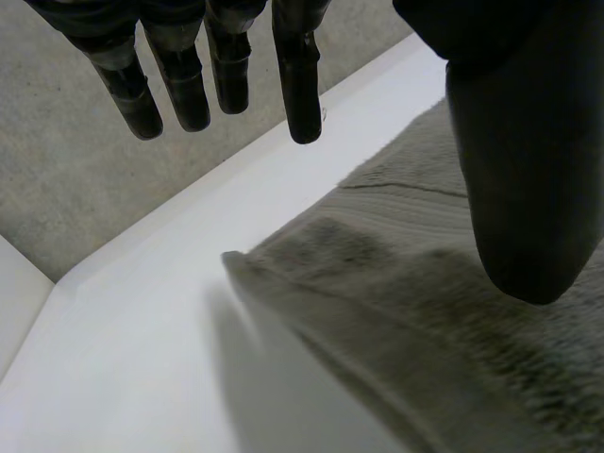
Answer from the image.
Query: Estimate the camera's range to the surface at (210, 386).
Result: Its depth is about 19.5cm.
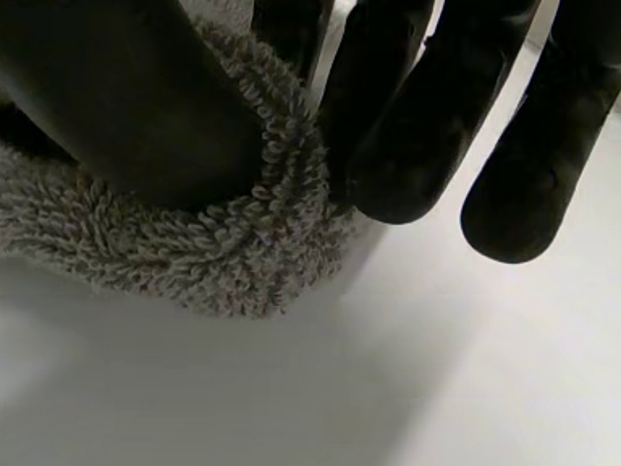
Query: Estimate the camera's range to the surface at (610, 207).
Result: Its depth is about 47.1cm.
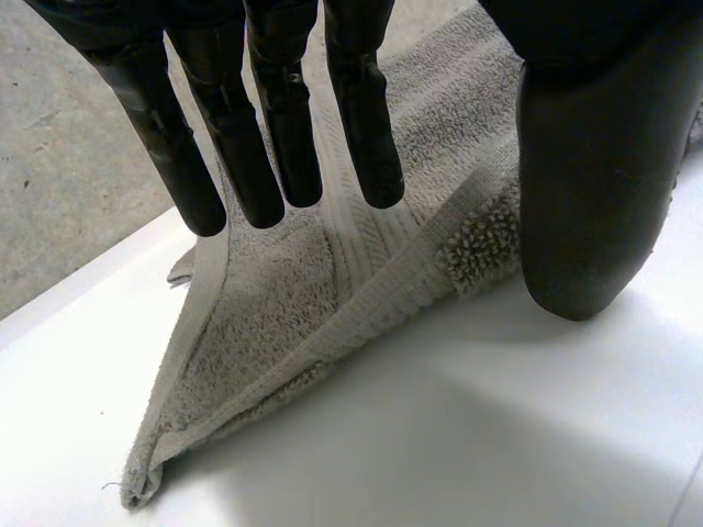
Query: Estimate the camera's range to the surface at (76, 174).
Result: Its depth is about 46.8cm.
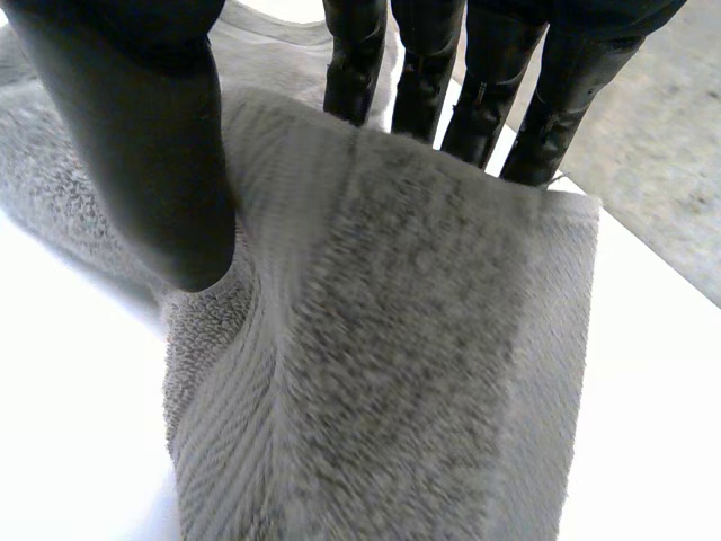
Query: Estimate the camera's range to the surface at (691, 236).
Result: Its depth is about 53.5cm.
